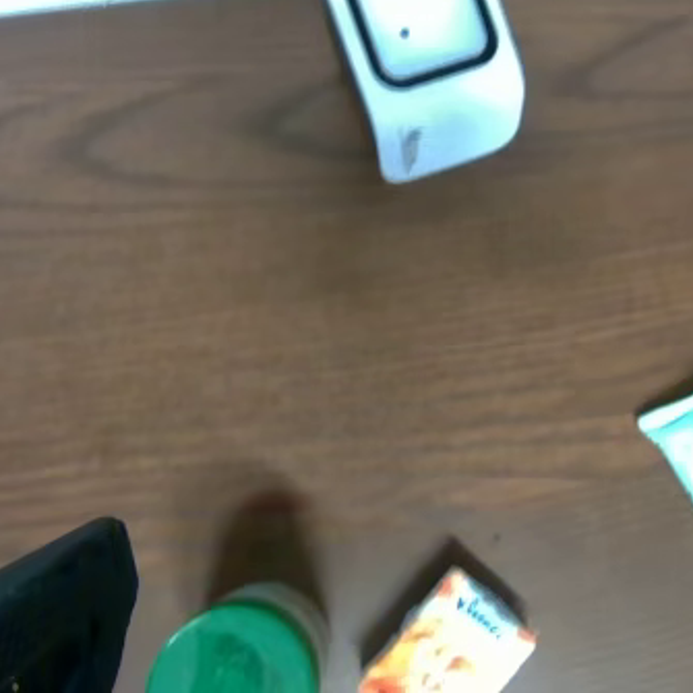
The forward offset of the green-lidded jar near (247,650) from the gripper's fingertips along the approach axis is 10.6 cm.
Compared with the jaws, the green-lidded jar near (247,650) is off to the left.
